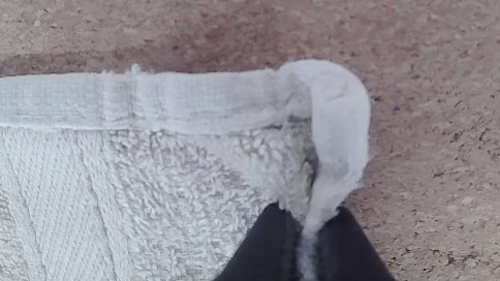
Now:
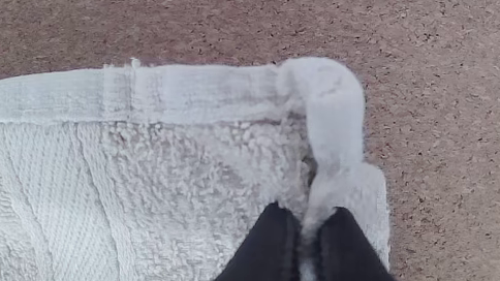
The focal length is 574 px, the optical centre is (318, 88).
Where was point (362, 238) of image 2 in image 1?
on the gripper
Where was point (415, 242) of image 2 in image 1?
out of view
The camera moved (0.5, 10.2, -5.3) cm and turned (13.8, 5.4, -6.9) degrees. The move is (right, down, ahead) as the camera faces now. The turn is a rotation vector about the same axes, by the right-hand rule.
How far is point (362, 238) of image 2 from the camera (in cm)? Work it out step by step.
Same point in image 1: it moves with the camera, so can't triangulate
Estimated depth ≈ 7.7 cm
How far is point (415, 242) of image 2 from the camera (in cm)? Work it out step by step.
Same point in image 1: out of view, so can't triangulate
Estimated depth ≈ 15.1 cm
